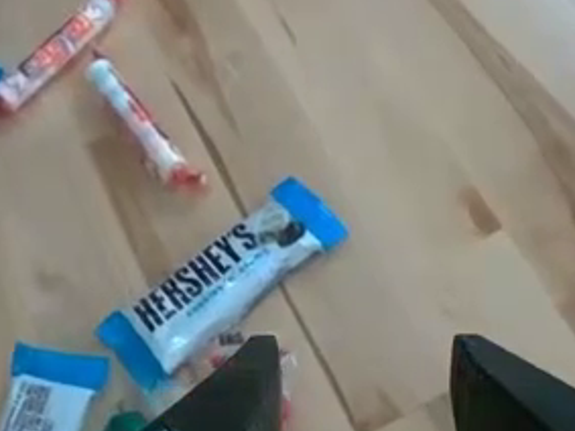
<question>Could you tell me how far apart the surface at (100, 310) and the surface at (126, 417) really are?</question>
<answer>Roughly 4.3 cm.</answer>
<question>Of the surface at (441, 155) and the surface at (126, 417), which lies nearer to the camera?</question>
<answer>The surface at (126, 417).</answer>
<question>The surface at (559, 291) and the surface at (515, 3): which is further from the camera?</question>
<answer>The surface at (515, 3).</answer>
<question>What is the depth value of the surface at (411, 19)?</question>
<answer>Roughly 29.6 cm.</answer>
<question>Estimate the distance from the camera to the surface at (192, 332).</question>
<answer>Roughly 23.2 cm.</answer>
